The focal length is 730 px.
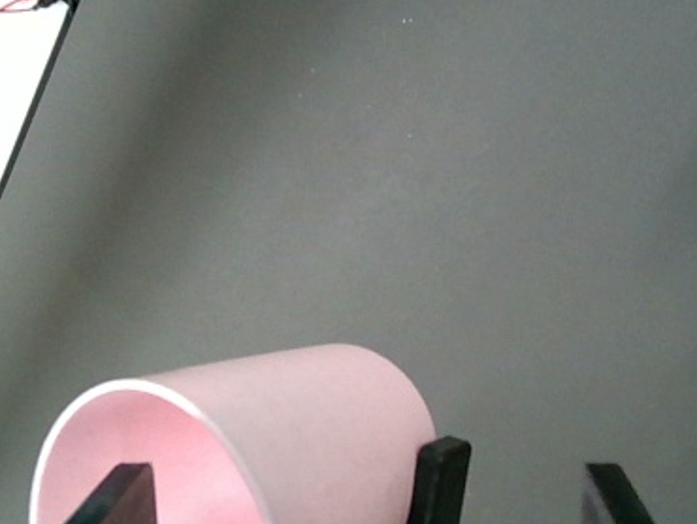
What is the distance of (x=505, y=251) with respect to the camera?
535mm

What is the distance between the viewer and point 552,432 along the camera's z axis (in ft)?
1.859

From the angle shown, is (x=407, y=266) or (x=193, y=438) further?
(x=407, y=266)

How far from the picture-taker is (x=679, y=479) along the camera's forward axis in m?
0.536

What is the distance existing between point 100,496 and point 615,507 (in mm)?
94

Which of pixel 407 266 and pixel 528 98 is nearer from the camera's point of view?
pixel 528 98

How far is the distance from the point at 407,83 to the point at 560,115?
0.369 feet

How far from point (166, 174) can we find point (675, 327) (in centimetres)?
42.7

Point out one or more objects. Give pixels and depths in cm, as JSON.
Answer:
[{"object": "pink cup", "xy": [268, 485], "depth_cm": 14.4}]

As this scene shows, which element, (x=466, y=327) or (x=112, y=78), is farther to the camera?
(x=112, y=78)

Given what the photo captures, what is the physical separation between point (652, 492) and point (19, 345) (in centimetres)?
62.3

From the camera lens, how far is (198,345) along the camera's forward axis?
682 millimetres

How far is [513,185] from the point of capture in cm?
51.7

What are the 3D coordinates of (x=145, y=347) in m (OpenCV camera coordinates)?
(-0.190, 0.080, 0.709)

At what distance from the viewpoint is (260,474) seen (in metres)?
0.144

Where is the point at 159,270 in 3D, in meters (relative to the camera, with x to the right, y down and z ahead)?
(-0.170, 0.007, 0.673)

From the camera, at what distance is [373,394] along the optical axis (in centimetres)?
18.0

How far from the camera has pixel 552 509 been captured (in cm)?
58.9
